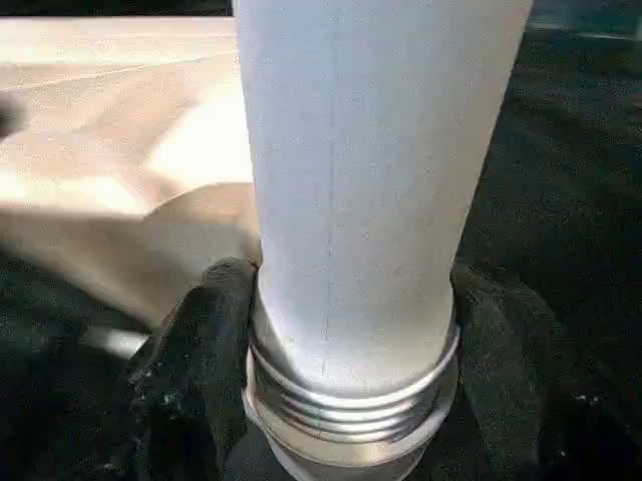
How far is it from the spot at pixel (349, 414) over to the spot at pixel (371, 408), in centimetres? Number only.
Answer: 0.5
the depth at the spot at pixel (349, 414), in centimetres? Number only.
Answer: 8.4
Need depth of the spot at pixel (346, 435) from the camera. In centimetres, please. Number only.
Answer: 8.6
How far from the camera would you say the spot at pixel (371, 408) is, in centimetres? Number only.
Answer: 8.3
